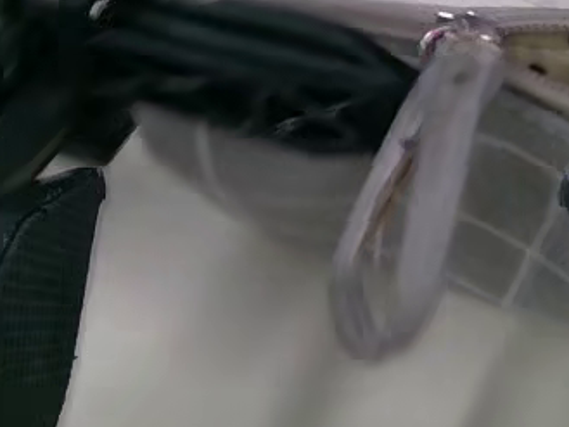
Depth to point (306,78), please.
12.1 cm

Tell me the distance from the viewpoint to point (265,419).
19.6 cm

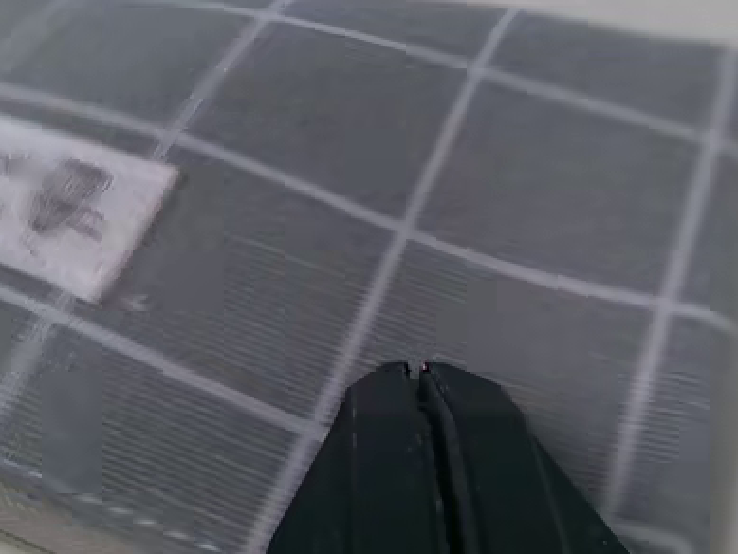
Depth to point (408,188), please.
12.5 cm

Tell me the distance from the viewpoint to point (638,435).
9.8 cm

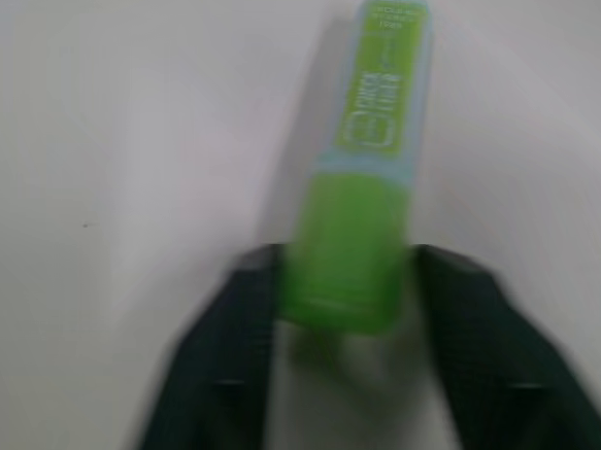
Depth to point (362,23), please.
11.9 cm

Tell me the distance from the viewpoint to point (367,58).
11.3 cm

